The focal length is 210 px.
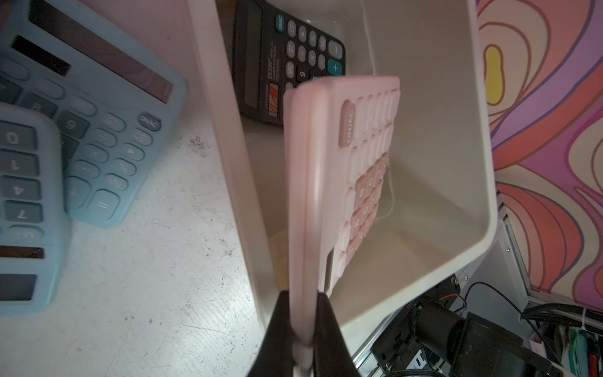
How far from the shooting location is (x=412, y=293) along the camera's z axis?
161 millimetres

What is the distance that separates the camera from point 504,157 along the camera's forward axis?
0.412 meters

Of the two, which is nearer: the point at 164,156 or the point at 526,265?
the point at 164,156

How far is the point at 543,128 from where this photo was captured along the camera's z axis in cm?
34.3

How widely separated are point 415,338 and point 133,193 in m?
0.420

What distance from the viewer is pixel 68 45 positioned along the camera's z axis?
158 mm

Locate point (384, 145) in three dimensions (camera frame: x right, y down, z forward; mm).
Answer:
(57, -26, 146)

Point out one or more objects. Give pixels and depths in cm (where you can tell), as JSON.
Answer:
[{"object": "pink calculator", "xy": [326, 182]}, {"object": "off-white storage box", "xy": [440, 129], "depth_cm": 20.6}]

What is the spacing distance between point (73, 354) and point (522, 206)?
0.706 meters

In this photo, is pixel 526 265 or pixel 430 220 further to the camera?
pixel 526 265

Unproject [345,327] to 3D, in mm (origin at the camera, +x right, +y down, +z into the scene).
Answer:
(26, 80, 127)

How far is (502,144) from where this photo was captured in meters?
0.403

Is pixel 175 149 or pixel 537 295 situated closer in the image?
pixel 175 149

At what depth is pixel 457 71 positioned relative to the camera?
18.4cm

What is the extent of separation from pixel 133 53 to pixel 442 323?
455 mm

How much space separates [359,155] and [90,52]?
0.708 ft

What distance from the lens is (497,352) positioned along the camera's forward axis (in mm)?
235

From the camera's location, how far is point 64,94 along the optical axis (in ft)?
0.532
